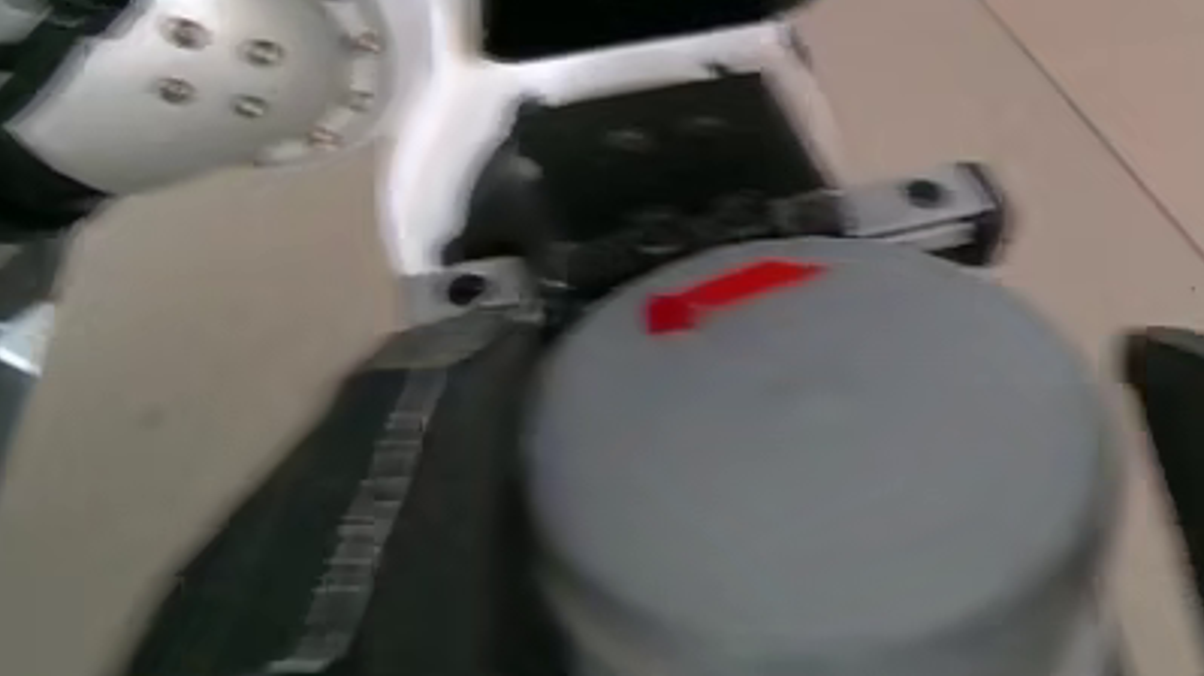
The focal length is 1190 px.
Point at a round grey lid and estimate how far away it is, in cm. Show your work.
Location: (810, 481)
Edge pixels: (529, 482), (1108, 482)
Size in the image = 1108 − 529 = 579 px
Real size ≈ 4.4 cm
Distance from the camera = focal length × real size / size in the image = 1190 × 4.4 / 579 = 9.0 cm
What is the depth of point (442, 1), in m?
0.14
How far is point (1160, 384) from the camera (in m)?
0.09
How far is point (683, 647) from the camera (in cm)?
8.2
